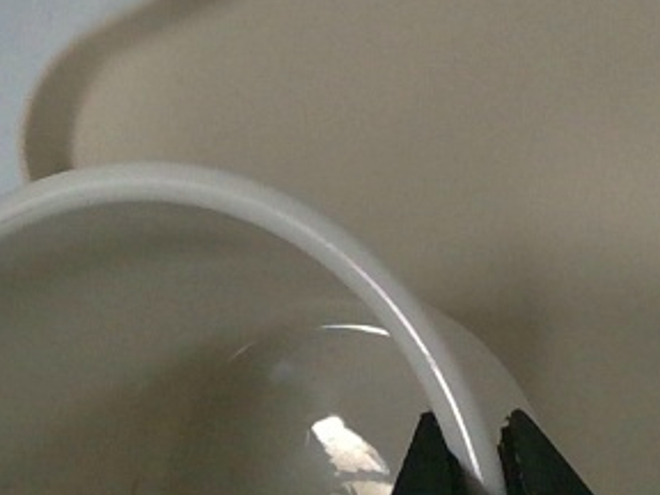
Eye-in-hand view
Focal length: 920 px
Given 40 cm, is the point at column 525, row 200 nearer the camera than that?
yes
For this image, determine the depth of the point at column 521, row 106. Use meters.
0.236 m
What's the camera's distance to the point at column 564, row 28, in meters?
0.240 m
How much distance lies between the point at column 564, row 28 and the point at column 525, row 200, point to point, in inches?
2.0 in
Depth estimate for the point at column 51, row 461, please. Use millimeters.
150 mm
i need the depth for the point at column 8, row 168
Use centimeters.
25.3 cm
